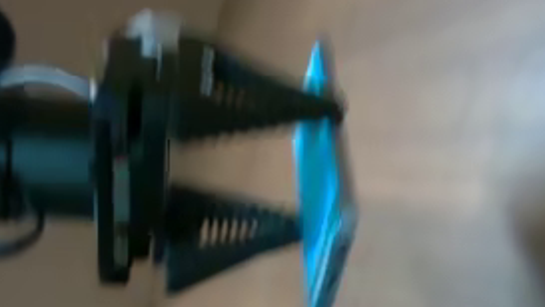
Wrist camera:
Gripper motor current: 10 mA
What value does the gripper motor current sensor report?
10 mA.

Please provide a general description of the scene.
A black robotic gripper extends from the left side of the image, with a thin, bright blue object at the tips of its fingers. The background is a plain, brownish-beige surface, and the whole image is rather blurry.

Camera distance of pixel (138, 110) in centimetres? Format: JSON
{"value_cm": 26.6}

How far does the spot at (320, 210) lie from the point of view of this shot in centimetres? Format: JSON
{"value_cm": 26.5}

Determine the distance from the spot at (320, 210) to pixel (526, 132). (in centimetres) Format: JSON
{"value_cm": 16.9}

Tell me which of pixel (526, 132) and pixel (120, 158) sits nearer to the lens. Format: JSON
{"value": "pixel (120, 158)"}

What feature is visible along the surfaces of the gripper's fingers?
The fingers have a row of narrow, rib-like slots along them.

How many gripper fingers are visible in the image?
Two fingers.

